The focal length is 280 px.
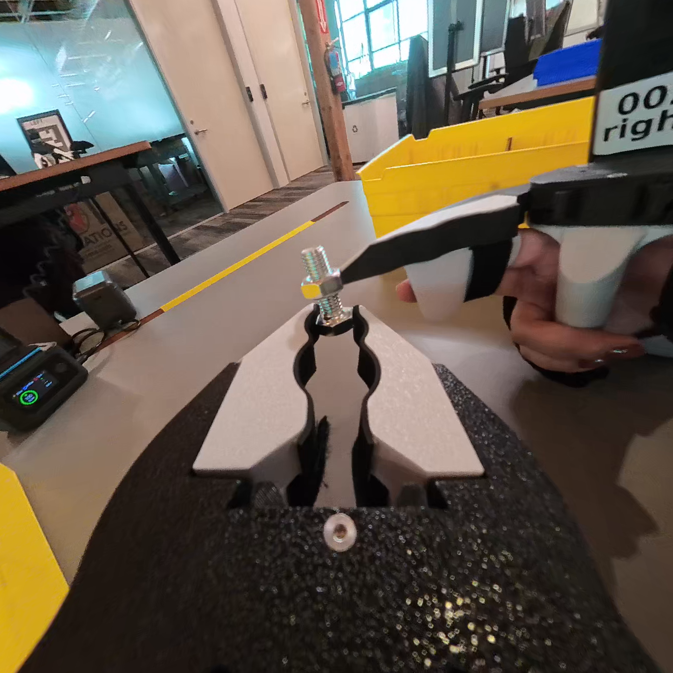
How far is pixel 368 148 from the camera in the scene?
13.494 ft

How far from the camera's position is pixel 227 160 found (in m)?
3.71

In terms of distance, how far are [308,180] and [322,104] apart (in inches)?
46.61

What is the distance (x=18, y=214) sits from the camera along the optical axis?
107.7 cm

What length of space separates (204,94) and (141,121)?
2.698ft

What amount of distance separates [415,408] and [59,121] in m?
2.68

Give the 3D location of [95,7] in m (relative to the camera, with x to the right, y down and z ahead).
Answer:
(-2.181, -2.974, 2.555)

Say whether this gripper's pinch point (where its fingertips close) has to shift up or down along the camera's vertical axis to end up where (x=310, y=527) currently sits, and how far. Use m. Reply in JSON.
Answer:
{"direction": "down", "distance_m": 0.049}

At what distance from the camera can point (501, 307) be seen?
0.826 ft

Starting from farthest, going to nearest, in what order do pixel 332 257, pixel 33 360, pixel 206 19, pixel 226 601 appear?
pixel 206 19 > pixel 332 257 > pixel 33 360 > pixel 226 601

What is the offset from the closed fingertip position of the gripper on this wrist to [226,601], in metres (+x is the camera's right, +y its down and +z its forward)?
(-0.017, 0.054, -0.110)

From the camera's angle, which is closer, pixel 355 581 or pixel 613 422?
pixel 355 581

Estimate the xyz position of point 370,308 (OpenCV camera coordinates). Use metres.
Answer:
(0.036, -0.030, 0.298)

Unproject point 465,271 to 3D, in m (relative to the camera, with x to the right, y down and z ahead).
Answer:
(0.070, -0.035, 0.153)

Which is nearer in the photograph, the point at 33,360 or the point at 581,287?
the point at 581,287

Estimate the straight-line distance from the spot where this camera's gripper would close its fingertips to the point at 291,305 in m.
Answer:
0.19

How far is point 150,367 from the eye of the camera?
0.30 m

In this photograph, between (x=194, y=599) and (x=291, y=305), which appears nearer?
(x=194, y=599)

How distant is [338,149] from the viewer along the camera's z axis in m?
3.32

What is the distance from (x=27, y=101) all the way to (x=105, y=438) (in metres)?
3.85

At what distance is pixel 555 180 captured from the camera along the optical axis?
0.13 meters

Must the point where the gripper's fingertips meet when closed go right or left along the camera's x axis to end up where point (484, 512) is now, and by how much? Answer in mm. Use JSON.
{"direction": "right", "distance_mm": 29}

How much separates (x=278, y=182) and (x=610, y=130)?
15.701 ft

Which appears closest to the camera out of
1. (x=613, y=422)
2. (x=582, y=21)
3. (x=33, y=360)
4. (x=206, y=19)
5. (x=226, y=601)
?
(x=226, y=601)

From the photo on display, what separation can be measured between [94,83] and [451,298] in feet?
13.68

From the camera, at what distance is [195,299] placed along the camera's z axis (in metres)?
0.41

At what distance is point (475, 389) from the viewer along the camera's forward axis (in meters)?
0.20
